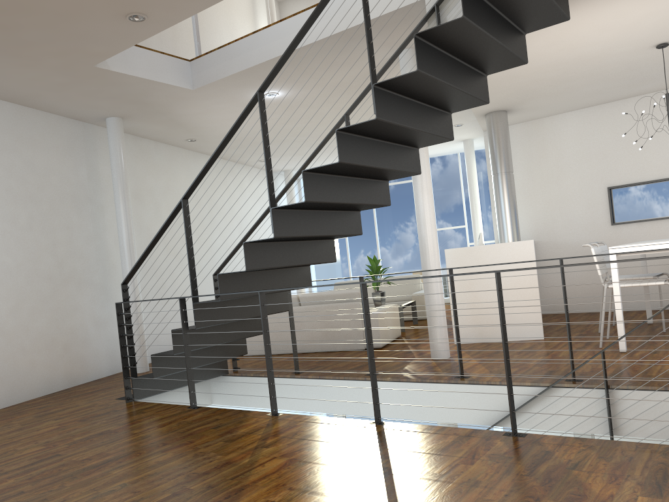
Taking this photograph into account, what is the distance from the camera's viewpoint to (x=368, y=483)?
2115mm

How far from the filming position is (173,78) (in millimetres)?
4724

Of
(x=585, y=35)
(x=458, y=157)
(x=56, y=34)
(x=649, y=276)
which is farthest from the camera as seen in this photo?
(x=458, y=157)

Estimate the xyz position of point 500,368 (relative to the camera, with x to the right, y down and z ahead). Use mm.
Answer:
(1110, 686, 3868)

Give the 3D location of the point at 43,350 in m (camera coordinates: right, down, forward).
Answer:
(-2.40, 0.70, 4.77)

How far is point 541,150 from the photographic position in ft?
21.4

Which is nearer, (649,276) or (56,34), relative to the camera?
(56,34)

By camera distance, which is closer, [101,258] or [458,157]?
[101,258]

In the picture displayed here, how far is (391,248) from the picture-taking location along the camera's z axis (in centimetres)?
984

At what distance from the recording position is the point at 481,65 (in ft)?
10.6

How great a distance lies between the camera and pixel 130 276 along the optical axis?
408cm

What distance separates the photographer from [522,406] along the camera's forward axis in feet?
11.2

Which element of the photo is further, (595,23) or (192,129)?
(192,129)

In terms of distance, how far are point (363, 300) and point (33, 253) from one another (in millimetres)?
3263

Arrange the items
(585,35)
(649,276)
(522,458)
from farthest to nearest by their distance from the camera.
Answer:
(649,276) → (585,35) → (522,458)

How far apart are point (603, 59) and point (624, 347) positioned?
2285 mm

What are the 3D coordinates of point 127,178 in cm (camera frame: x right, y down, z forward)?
(-196, -83, 546)

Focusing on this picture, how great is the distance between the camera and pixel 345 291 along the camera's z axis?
5.43 metres

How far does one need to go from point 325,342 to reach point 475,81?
9.69 feet

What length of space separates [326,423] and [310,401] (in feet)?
4.61

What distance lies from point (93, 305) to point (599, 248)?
14.4 ft

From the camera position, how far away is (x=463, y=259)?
5070 mm

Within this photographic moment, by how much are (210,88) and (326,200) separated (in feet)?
7.30
